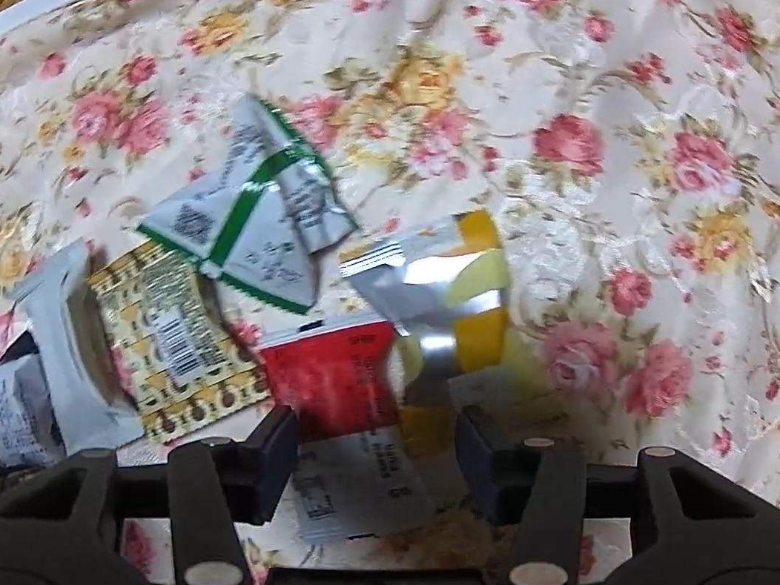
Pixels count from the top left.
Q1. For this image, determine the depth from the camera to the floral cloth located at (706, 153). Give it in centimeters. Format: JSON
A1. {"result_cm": 17.8}

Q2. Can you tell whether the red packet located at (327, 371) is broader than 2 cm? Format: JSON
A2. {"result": true}

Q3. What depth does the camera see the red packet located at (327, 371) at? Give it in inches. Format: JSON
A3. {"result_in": 6.8}

